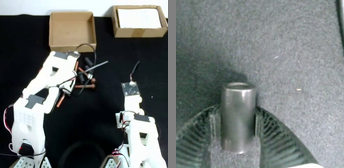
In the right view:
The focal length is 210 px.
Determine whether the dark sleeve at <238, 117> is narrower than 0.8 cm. no
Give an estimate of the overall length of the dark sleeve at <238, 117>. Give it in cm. approximately 3.9 cm
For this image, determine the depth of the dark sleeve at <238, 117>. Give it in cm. approximately 11.3 cm
